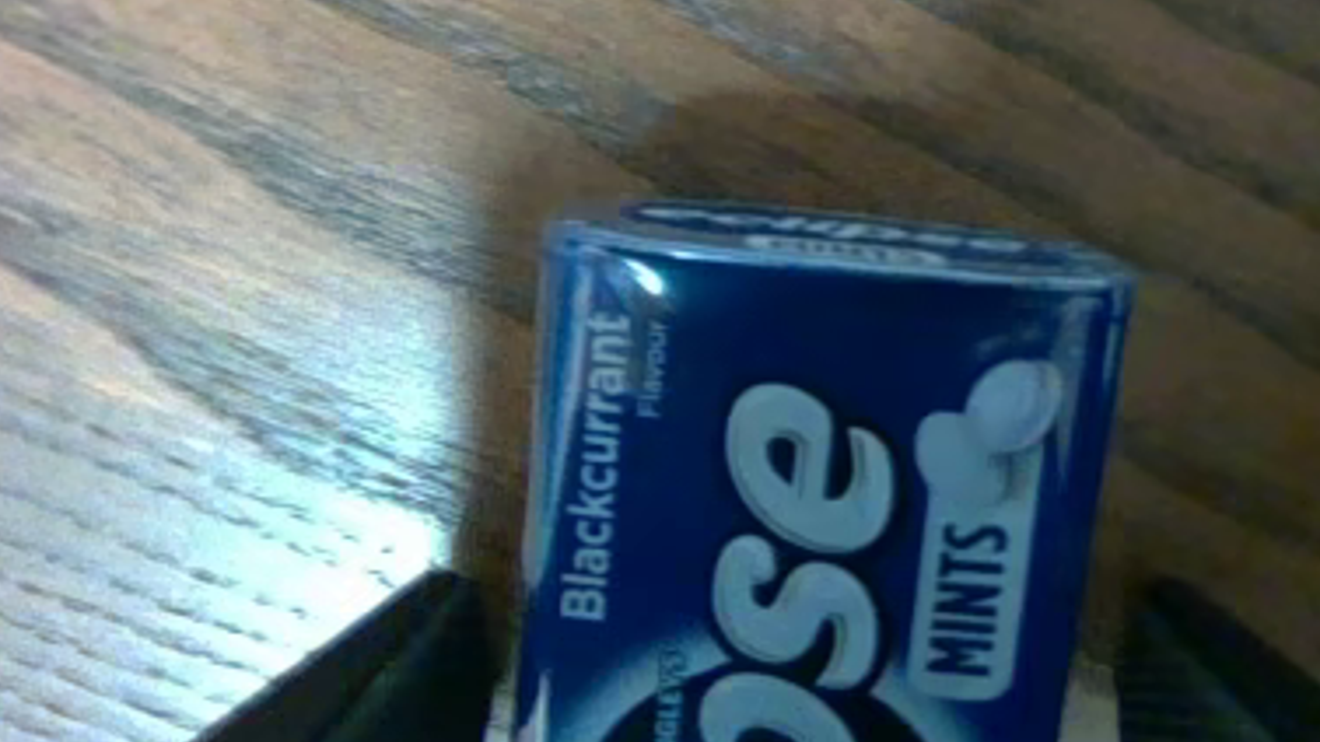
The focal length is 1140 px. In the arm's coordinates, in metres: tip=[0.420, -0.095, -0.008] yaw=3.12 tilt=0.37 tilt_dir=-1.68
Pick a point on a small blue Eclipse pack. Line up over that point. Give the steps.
Small blue Eclipse pack: at (831, 376)
Where the gripper would land: (784, 637)
Gap right in the image ~ 0.001 m
Gap up in the image ~ 0.026 m
Image right, in the arm's axes = (cos(yaw), sin(yaw)) = (cos(3.12), sin(3.12)) = (-1.000, 0.022)
Image up, in the arm's axes = (-sin(yaw), cos(yaw)) = (-0.022, -1.000)
Move = gap right * image right + gap up * image up = 0.001 * (-1.000, 0.022) + 0.026 * (-0.022, -1.000) = (-0.002, -0.026) m
New position = tip + move = (0.420, -0.095) + (-0.002, -0.026) = (0.418, -0.121) m
Distance to move = sqrt((-0.002)**2 + (-0.026)**2) = 0.026 m
Lined up to begin with (within 0.02 m)? 0.026 >= 0.02, so no
